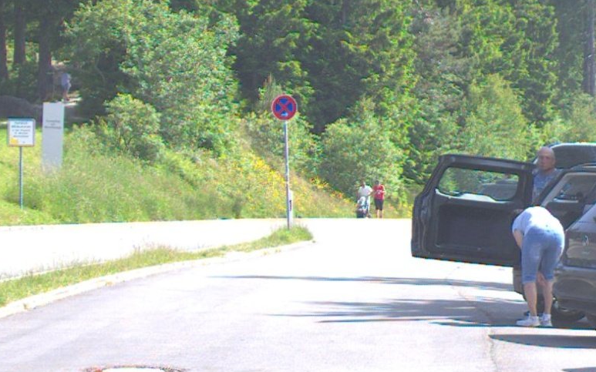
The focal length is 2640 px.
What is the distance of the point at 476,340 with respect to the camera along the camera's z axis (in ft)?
73.7

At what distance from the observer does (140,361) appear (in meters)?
20.1

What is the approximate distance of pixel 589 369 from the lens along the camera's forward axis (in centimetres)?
1974

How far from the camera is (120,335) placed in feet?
74.2

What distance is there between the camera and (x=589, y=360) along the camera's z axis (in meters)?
20.6

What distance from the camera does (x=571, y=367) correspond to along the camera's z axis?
785 inches

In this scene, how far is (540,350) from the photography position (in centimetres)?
2166
